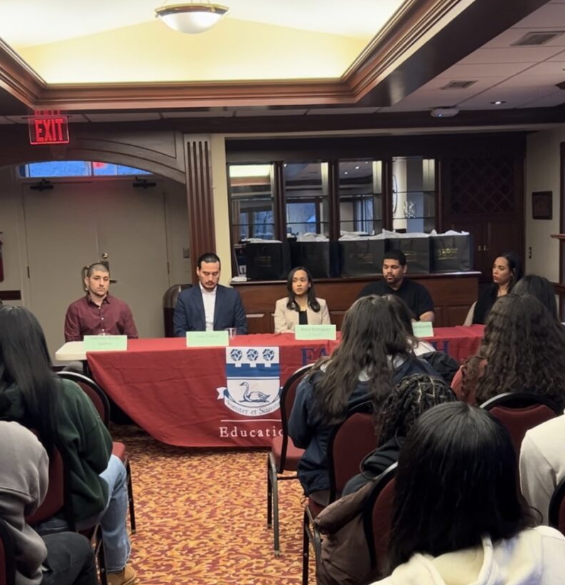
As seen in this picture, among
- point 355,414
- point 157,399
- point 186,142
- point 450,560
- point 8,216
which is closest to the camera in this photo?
point 450,560

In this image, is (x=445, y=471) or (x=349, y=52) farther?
(x=349, y=52)

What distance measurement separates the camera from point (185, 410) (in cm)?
433

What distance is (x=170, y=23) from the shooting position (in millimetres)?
4160

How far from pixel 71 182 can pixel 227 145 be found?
1.99 metres

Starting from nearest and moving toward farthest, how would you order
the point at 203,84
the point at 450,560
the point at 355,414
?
the point at 450,560
the point at 355,414
the point at 203,84

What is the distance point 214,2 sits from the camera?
5124 millimetres

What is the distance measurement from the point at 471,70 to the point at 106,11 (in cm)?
253

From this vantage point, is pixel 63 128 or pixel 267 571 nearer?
pixel 267 571

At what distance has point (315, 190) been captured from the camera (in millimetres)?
7788

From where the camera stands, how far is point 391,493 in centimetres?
151

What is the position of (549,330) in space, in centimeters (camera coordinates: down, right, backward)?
(13, 94, -250)

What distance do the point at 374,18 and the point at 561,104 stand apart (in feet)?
8.34

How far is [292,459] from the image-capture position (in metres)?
2.99

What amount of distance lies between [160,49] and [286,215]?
250cm

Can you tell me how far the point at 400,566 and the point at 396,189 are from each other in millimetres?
7007

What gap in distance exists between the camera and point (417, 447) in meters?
1.11

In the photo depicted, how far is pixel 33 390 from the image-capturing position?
2.02 metres

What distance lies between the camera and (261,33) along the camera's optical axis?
573 cm

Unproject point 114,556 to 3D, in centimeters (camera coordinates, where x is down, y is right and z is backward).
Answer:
(101, -64, -270)

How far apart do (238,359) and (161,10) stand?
205 centimetres

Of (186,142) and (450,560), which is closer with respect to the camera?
(450,560)

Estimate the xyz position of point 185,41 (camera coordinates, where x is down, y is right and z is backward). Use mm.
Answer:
(-1983, -762, -5690)
